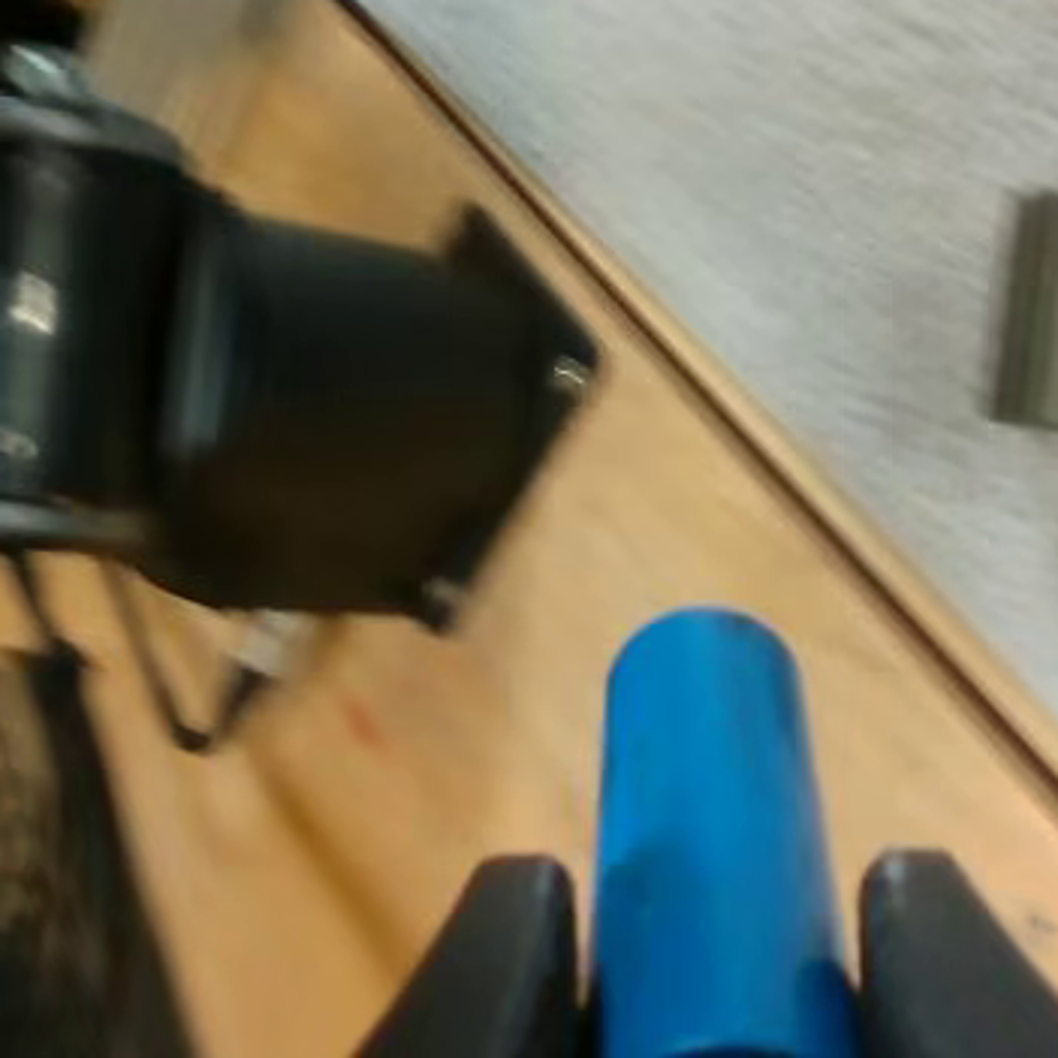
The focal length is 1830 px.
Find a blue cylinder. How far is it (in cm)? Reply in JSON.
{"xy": [718, 987], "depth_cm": 9.9}
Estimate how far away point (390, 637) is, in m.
0.497
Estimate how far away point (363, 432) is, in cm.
42.3
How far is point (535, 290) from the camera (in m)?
0.464
